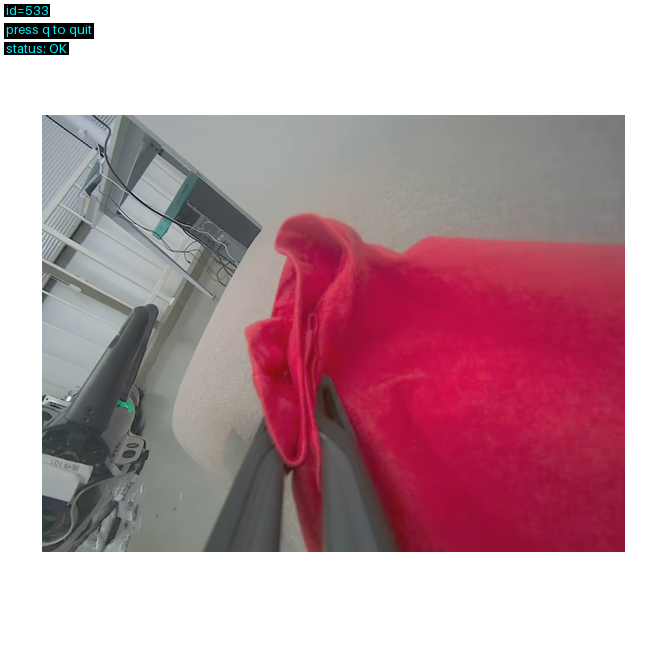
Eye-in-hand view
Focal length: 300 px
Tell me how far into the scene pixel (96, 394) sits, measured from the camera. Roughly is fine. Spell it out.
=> Seven inches.
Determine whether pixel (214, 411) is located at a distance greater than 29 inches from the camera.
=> No.
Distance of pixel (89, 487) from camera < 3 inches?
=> No.
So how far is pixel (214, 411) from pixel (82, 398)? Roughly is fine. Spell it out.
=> Eight inches.
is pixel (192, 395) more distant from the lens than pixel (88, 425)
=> Yes.
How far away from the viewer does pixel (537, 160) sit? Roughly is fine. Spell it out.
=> Nine inches.
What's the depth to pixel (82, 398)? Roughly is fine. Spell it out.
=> Seven inches.
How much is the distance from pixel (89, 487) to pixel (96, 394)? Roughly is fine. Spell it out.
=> Three inches.
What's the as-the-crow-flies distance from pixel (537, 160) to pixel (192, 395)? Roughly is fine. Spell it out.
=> Nineteen inches.
